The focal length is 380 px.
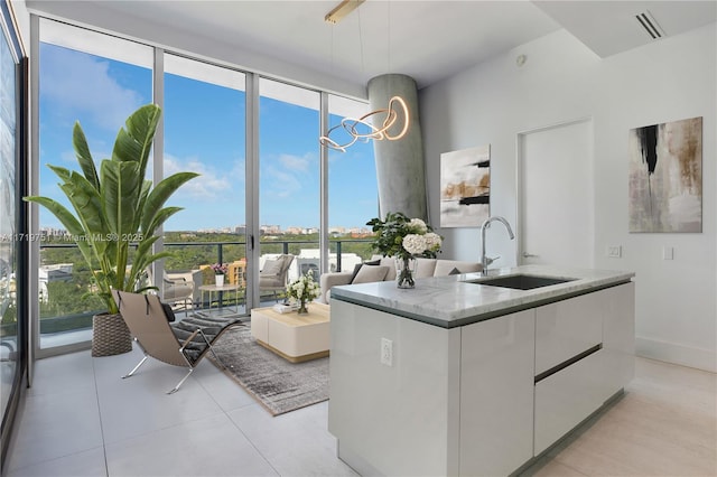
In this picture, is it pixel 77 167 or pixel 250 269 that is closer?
pixel 77 167

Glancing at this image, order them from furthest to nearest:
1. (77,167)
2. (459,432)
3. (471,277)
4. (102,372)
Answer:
(77,167), (102,372), (471,277), (459,432)

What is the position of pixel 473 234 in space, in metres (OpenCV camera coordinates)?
(1.60, -0.05, 5.35)

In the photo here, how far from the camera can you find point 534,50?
4551 mm

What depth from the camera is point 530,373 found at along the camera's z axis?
179 centimetres

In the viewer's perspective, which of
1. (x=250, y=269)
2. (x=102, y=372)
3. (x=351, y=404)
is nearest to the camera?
(x=351, y=404)

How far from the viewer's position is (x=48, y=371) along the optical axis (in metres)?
3.25

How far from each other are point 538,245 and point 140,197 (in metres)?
4.43

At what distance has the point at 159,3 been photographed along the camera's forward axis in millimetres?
3885

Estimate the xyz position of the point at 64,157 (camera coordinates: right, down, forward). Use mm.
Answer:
(-2950, -815, 3854)

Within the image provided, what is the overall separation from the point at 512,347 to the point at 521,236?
342 centimetres

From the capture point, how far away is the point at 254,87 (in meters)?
5.09

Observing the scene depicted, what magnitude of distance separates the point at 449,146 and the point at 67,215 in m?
4.64

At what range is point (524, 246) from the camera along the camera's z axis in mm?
4793

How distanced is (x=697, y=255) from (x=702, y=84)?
149cm

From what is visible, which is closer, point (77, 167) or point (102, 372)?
point (102, 372)

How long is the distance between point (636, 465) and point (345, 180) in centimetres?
487

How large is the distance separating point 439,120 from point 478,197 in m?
1.40

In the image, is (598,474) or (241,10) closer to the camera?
(598,474)

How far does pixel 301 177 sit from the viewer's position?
18.4 feet

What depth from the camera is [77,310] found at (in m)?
3.95

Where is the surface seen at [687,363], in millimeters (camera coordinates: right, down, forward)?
(2943, 1118, 3438)

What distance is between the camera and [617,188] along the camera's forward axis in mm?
3859
